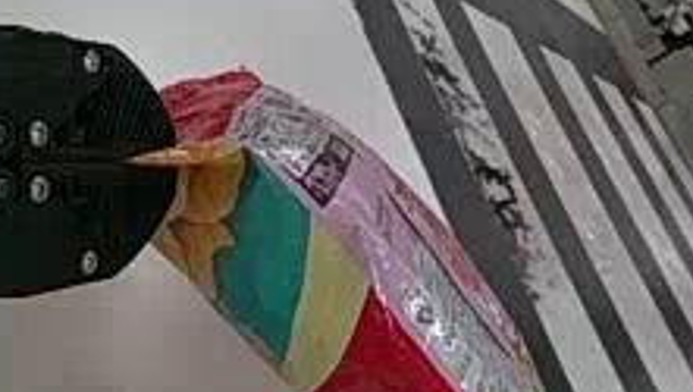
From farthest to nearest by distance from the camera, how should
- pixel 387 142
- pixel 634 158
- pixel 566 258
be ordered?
pixel 634 158, pixel 566 258, pixel 387 142

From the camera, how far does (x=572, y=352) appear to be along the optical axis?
2341mm

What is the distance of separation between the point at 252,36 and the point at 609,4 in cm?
669.7

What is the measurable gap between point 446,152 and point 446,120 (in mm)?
182

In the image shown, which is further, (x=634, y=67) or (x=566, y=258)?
(x=634, y=67)

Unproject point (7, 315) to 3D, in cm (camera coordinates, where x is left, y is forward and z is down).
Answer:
(13.0, 27.2, 4.5)

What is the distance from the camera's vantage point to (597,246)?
10.074 ft

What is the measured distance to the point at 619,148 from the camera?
4.297 metres

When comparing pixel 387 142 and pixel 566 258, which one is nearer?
pixel 387 142

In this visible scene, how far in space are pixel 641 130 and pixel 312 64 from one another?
5210 millimetres

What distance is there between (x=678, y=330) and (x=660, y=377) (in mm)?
569

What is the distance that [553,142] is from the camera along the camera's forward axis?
3.366 metres

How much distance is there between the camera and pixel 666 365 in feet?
9.627

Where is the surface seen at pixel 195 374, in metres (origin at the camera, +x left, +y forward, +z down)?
(0.068, 0.318, 0.081)

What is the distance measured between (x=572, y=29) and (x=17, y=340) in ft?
17.815

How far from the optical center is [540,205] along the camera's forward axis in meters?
2.834

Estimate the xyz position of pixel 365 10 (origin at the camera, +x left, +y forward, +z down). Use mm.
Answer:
(-73, 2551, -704)

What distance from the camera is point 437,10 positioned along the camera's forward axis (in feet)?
10.245

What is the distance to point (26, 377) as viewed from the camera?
265 millimetres

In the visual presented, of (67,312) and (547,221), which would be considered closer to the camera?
(67,312)

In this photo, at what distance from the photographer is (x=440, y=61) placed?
9.323ft

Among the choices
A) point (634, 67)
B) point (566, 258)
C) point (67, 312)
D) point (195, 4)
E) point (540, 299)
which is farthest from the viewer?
point (634, 67)

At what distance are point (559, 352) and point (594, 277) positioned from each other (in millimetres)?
690
